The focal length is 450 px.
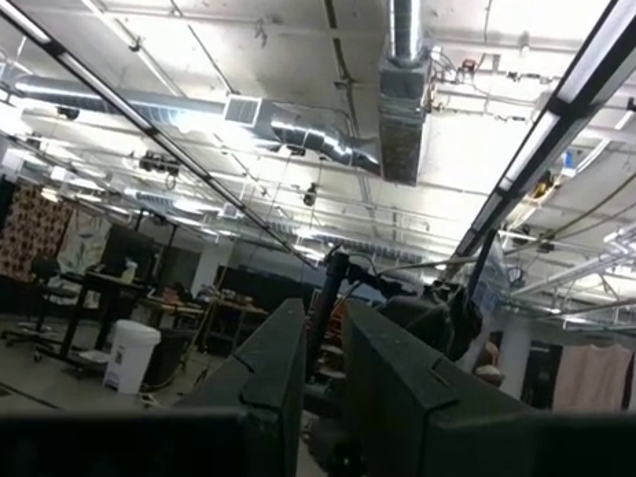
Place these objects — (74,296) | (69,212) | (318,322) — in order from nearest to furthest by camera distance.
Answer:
(318,322) → (74,296) → (69,212)

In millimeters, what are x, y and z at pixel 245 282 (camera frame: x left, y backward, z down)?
(935, -5617, 559)

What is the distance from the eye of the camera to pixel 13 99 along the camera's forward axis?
4786 millimetres

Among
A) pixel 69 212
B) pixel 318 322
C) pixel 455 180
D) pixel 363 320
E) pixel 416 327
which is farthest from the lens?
pixel 69 212

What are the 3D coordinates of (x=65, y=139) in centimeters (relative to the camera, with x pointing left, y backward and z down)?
(314.4, -528.7, -123.1)

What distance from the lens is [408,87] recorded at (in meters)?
2.983

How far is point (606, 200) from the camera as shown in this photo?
164.49 inches

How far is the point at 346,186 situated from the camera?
531.9 centimetres

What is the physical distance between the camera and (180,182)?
5567 mm

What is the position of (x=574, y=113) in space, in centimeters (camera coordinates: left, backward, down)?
(-112.5, -203.9, -55.0)

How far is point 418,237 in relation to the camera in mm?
5644

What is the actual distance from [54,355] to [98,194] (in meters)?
2.257

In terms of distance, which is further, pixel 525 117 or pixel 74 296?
pixel 74 296

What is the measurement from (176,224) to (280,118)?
2.470 meters

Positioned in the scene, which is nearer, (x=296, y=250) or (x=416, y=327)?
(x=416, y=327)

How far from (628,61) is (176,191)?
489.3 cm

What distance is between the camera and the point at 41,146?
519.8cm

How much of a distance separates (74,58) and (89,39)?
11.62 inches

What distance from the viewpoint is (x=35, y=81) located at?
4.427m

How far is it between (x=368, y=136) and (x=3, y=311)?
4.595 m

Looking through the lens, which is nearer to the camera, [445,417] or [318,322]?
[445,417]

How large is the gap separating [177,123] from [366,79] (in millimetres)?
1905

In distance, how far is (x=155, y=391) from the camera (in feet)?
13.771
